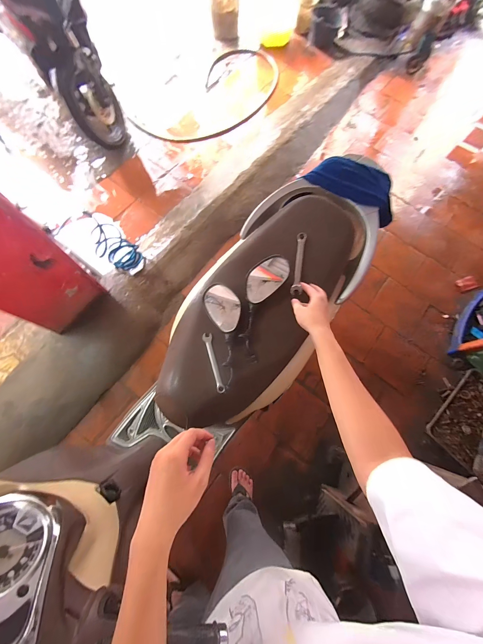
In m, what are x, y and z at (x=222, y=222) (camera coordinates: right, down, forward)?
(-0.118, -0.622, 1.605)

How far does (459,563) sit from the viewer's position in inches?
9.46

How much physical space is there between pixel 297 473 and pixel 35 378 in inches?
54.52

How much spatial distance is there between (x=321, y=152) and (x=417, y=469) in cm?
217.1

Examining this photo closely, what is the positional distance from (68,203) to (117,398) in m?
1.459

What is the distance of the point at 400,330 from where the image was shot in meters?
1.561

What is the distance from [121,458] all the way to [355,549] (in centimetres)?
80.8

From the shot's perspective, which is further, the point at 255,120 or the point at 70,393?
the point at 255,120

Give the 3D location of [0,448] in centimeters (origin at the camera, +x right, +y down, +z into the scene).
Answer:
(-108.1, 56.6, 115.0)

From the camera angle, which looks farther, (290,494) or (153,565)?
(290,494)

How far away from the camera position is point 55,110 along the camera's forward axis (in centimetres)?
190.2

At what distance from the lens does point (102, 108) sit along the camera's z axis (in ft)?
5.396

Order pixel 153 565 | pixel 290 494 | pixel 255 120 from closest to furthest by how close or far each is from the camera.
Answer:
pixel 153 565 < pixel 290 494 < pixel 255 120

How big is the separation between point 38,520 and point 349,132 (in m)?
2.542

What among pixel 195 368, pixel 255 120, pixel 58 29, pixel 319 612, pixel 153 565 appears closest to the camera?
pixel 153 565

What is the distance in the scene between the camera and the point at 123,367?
143.0cm

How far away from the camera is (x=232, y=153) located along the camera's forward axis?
1965 millimetres

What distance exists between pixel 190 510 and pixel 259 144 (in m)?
2.331

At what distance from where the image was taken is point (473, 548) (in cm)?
24.9

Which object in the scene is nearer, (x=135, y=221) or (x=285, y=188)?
(x=285, y=188)

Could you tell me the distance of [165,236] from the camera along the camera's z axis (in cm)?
160.5

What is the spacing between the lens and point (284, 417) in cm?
137.1

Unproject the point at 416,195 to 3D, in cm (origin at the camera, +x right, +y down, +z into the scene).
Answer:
(126.6, -91.6, 185.6)
